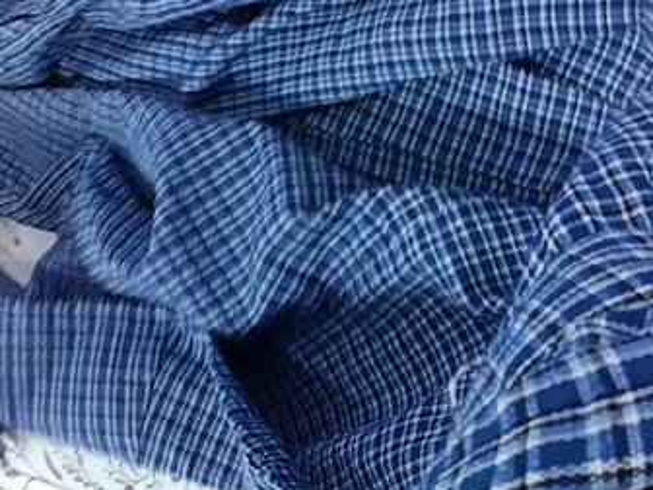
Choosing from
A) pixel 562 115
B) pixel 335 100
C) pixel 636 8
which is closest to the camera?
pixel 636 8

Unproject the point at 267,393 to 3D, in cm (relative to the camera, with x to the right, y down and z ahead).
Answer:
(-2.3, 5.7, 25.3)

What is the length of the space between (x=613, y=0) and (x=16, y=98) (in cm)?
30.8

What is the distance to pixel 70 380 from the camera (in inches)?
10.59

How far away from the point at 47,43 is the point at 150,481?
245mm

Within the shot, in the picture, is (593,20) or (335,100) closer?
(593,20)

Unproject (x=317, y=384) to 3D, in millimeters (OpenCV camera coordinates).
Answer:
(-4, 52, 245)

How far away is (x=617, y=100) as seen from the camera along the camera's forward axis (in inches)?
7.48

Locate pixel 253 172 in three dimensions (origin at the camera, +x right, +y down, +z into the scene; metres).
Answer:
(-0.027, -0.026, 0.239)

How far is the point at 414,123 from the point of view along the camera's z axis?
233 mm

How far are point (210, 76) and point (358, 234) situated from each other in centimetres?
10.4

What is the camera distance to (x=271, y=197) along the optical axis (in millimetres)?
232

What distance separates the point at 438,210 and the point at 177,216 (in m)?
0.102

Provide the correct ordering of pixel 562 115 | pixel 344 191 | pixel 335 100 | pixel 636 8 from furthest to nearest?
pixel 335 100
pixel 344 191
pixel 562 115
pixel 636 8

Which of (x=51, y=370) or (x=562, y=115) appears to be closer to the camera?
(x=562, y=115)

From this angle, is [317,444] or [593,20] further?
[317,444]

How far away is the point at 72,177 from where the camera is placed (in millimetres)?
340

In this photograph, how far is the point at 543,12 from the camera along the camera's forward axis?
19.2 cm

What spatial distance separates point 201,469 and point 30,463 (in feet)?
0.853

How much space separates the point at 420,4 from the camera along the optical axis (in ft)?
0.702

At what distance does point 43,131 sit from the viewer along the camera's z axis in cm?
34.0

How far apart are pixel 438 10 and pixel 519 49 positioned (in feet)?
0.102

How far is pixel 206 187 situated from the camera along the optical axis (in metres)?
0.247
